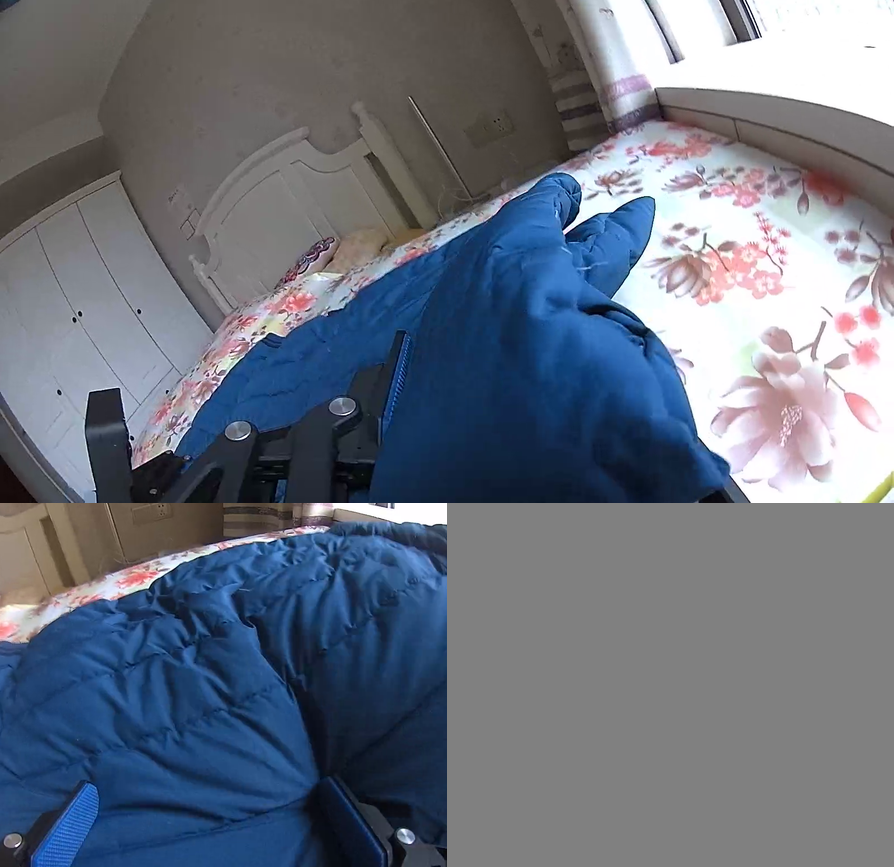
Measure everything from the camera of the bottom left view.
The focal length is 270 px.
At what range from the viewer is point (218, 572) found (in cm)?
19.9

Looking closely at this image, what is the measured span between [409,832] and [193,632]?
5.67 inches

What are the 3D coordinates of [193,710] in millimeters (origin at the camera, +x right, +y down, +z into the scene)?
(-14, 11, 125)

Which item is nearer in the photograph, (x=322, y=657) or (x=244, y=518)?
(x=322, y=657)

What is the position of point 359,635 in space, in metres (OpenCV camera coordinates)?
(0.071, -0.027, 0.128)

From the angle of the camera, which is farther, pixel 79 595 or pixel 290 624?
pixel 79 595

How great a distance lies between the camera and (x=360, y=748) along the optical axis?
10.9cm

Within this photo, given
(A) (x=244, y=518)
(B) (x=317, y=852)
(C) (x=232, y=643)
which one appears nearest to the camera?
(B) (x=317, y=852)

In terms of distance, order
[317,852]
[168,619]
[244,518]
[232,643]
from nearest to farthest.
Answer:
[317,852] < [232,643] < [168,619] < [244,518]

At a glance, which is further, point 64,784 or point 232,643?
point 232,643

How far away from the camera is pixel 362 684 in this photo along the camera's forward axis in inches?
4.61

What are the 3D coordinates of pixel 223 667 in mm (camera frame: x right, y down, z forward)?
(0, -8, 136)

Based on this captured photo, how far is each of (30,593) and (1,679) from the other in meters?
1.021

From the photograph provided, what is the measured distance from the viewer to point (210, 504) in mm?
1084

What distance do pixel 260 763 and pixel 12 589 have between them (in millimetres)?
1340

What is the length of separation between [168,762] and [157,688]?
0.040 m

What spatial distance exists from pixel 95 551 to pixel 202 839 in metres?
1.264

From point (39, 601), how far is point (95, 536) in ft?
1.208

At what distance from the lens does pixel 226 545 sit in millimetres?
524

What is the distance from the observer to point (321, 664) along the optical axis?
0.131 meters

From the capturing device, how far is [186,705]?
127mm

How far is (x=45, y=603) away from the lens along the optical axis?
45.5 cm

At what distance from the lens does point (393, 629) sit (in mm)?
121
